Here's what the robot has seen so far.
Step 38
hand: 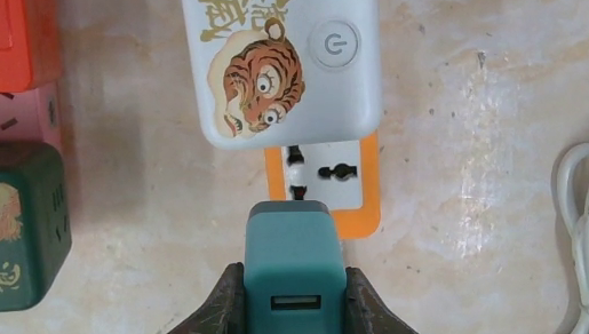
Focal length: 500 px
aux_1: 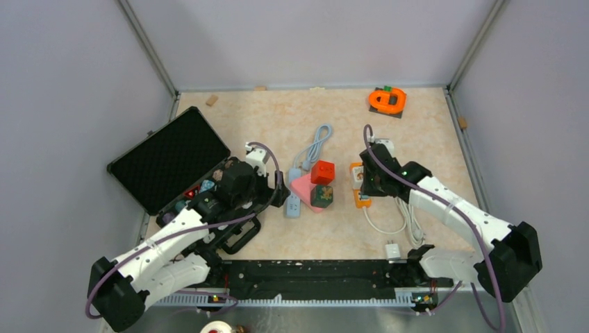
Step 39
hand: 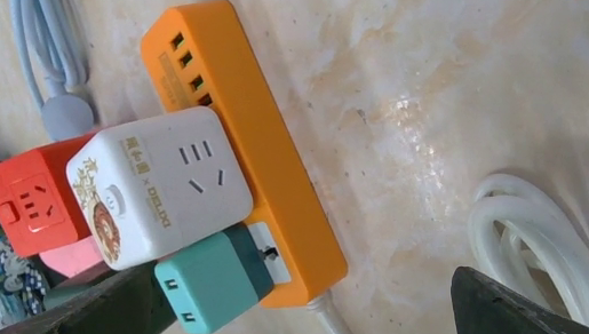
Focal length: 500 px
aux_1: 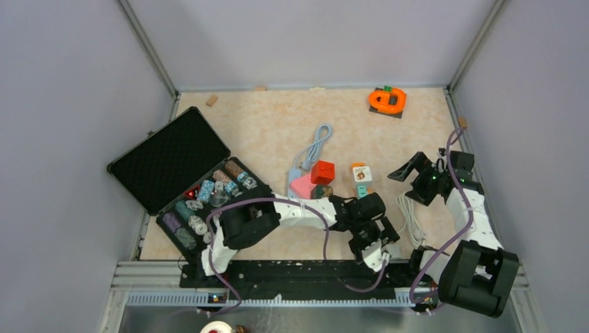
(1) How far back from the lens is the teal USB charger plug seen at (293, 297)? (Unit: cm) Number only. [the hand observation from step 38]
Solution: 12.3
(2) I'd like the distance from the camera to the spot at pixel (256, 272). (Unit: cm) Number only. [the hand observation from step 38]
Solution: 12.1
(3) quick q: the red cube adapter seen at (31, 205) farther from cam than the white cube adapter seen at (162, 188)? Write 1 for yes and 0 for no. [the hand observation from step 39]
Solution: 1
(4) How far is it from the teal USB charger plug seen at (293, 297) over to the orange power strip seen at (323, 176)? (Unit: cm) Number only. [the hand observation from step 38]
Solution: 9.8
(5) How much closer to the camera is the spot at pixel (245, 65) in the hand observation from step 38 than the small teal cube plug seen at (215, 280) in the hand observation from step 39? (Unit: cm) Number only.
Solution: 8.7
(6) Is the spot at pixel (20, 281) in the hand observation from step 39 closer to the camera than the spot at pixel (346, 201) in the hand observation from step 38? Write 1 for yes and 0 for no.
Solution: 0
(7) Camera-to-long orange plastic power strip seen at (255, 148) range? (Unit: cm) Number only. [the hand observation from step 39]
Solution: 24.1
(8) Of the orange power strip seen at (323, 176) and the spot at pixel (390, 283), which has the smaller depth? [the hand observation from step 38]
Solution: orange power strip seen at (323, 176)
